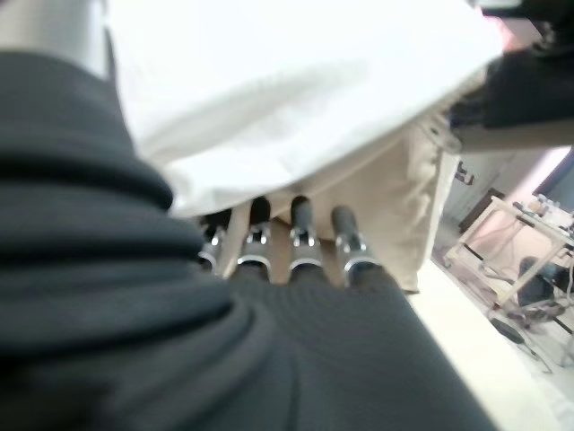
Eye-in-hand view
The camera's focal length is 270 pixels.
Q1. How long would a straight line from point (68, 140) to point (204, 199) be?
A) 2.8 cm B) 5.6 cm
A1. B

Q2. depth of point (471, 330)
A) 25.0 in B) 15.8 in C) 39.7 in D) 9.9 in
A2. A

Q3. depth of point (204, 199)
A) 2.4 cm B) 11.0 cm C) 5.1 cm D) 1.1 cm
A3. B

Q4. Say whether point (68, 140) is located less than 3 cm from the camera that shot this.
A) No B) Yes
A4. A

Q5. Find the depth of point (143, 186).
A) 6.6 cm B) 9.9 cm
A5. A

